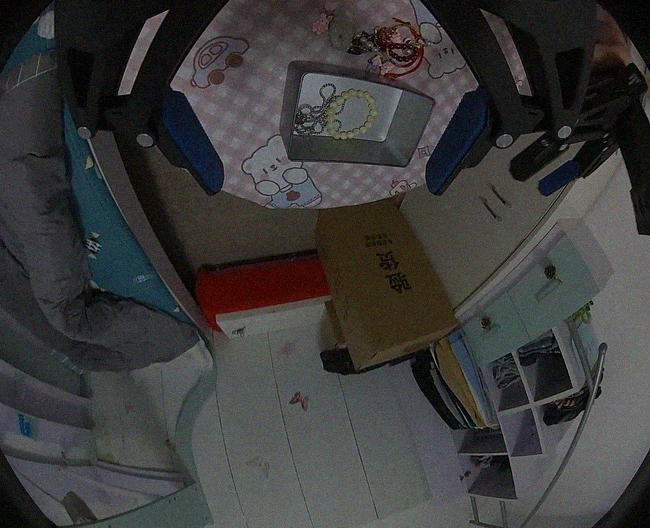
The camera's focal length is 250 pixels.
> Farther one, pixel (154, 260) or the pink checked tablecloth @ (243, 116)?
pixel (154, 260)
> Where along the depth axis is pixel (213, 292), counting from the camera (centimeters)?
about 132.3 centimeters
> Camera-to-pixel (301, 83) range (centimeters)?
about 16.4 centimeters
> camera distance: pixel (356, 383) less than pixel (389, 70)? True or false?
false
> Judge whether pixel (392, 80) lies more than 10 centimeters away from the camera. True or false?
true
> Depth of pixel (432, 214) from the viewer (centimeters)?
about 110.4 centimeters
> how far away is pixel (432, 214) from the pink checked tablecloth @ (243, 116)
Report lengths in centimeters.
about 106.2 centimeters
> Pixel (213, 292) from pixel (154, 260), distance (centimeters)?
about 55.4 centimeters
